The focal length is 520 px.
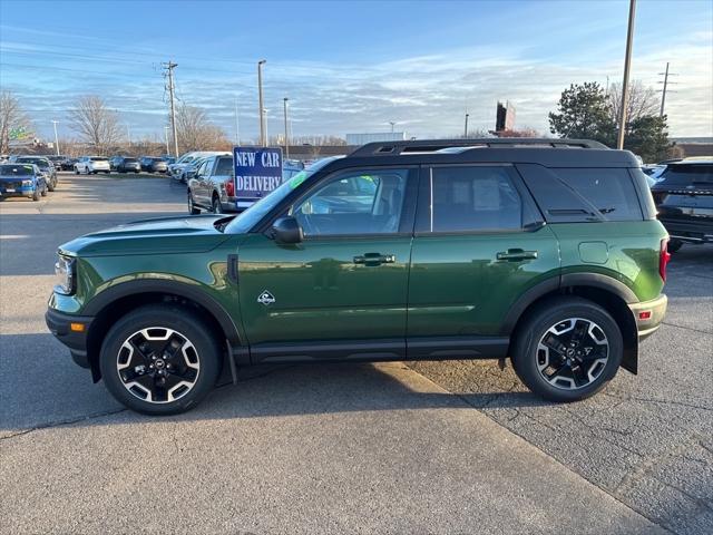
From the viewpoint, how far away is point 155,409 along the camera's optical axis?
372cm

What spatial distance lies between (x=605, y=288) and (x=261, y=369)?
115 inches

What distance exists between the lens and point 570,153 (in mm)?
3900

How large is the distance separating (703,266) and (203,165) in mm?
13324

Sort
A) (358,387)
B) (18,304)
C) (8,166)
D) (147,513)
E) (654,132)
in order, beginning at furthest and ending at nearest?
(654,132) → (8,166) → (18,304) → (358,387) → (147,513)

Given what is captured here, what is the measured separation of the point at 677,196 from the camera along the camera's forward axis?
28.9ft

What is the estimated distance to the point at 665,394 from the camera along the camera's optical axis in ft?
13.5

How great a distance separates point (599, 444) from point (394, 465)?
4.53ft

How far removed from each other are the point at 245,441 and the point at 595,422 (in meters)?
2.44

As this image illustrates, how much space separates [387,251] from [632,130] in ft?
146

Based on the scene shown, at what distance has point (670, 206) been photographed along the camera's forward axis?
8.87 metres

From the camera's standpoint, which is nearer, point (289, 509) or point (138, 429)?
point (289, 509)

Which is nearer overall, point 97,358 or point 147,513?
point 147,513

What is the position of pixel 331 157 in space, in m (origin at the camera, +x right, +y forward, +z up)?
(-0.19, 3.99, 0.85)

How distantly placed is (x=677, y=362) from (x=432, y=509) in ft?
10.7

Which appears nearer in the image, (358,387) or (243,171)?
(358,387)

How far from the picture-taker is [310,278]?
11.8ft

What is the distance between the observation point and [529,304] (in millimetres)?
3857

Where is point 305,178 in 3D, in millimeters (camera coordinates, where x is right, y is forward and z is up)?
(-371, 3779, 648)

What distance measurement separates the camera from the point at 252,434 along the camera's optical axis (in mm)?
3514

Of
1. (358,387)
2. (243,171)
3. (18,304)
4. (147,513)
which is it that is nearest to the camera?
(147,513)

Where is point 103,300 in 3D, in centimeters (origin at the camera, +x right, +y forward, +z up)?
(-177, 360, -23)

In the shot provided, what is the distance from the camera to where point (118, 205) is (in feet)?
71.7
